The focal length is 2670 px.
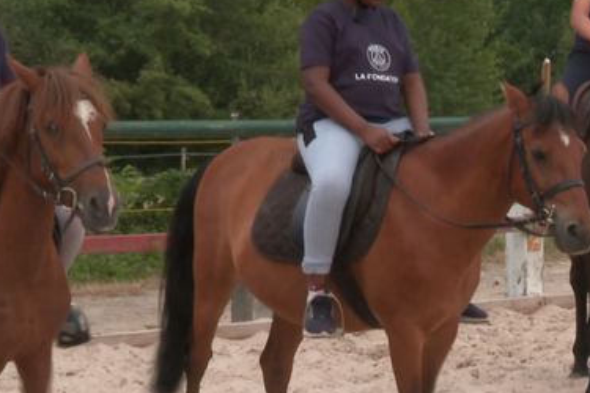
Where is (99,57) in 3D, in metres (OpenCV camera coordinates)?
(-4.55, -3.24, 62.33)

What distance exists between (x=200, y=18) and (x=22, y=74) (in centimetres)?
5574

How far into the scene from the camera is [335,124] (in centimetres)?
1173

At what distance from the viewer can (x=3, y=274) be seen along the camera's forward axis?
9.52 metres

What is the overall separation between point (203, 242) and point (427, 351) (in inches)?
80.4

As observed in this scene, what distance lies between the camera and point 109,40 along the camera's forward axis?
6244cm

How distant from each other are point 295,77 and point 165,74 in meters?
4.80

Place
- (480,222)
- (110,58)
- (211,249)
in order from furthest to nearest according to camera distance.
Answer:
(110,58)
(211,249)
(480,222)

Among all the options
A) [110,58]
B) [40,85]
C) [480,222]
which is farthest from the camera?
[110,58]

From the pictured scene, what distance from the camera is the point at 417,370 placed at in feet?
35.5

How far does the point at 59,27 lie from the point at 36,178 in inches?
2102

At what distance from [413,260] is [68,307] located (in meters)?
1.62

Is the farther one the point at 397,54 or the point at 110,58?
the point at 110,58

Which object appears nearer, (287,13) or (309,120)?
(309,120)

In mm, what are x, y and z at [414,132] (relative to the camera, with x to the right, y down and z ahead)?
(542, -289, 12116)

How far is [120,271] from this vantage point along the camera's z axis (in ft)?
90.5

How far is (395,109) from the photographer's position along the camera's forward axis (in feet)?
39.7

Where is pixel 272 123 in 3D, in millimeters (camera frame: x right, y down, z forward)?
(-151, -500, 18266)

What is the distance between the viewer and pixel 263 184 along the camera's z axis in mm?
12441

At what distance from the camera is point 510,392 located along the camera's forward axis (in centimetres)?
1519

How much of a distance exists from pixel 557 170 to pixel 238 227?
256 cm

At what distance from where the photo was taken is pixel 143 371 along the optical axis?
15677 mm

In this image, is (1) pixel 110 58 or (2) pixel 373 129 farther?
(1) pixel 110 58
